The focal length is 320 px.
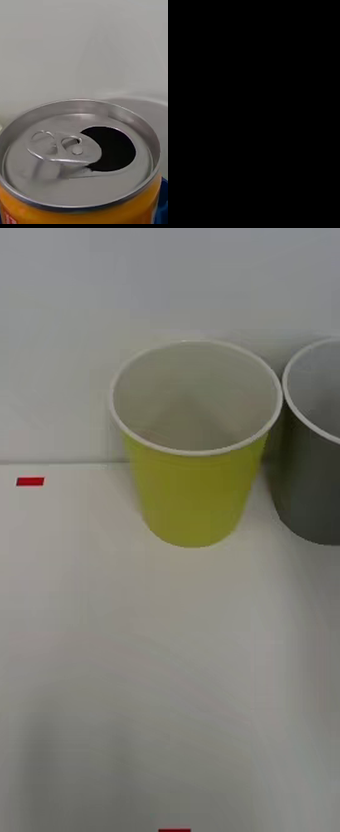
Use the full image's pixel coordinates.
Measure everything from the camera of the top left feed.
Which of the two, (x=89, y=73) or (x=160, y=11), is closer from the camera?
(x=160, y=11)

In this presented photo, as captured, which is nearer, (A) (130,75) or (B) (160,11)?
(B) (160,11)

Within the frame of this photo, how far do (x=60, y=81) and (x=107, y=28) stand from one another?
0.09m

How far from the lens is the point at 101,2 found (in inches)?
13.23

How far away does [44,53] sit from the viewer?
1.209 feet

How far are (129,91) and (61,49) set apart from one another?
0.10 m

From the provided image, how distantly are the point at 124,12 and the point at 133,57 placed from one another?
0.181ft

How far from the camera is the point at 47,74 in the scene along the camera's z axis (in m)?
0.39

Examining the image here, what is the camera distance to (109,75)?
385 millimetres

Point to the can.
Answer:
[79,205]

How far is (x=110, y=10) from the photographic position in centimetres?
34.1

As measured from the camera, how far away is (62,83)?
0.39 metres

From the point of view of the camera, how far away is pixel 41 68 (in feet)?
1.25

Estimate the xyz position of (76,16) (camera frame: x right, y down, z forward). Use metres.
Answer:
(-0.008, -0.106, 0.345)

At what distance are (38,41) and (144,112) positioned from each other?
0.508 ft

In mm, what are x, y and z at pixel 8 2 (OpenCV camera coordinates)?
(-82, -119, 336)

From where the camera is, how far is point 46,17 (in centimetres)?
34.5

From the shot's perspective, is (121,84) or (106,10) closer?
(106,10)
